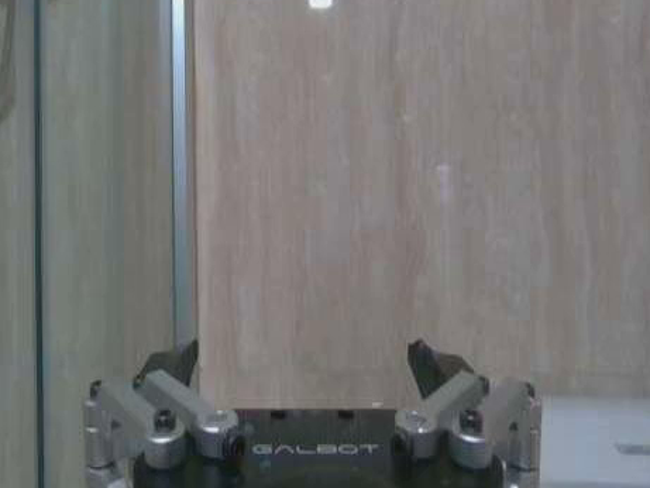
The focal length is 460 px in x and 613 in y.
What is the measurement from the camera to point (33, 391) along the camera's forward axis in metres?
0.397

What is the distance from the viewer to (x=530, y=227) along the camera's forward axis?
76.7 centimetres

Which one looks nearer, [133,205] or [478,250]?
[133,205]

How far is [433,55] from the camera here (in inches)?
30.25

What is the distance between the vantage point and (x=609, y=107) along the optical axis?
2.504 ft

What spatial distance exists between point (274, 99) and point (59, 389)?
47.6 centimetres

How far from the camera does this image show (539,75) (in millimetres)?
766

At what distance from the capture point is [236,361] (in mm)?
759

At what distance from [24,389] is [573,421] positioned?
603 millimetres

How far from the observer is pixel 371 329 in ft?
2.502

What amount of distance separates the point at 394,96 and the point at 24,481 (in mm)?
637

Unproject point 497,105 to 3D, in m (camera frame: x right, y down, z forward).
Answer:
(0.280, -0.171, 0.768)

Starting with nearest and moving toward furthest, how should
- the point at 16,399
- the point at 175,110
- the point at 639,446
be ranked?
the point at 16,399
the point at 639,446
the point at 175,110

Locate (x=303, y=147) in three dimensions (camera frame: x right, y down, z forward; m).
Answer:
(-0.038, -0.121, 0.770)

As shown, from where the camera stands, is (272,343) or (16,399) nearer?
(16,399)

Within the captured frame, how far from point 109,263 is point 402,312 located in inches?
17.83

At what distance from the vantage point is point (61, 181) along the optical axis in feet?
1.413

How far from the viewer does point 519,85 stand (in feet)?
2.516

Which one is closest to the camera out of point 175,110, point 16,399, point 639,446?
point 16,399

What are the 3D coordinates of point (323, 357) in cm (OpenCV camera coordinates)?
(-0.5, 14.0, 76.0)

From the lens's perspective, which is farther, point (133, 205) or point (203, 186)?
point (203, 186)

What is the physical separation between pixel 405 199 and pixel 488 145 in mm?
150

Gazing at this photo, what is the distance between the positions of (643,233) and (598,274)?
8.4 centimetres
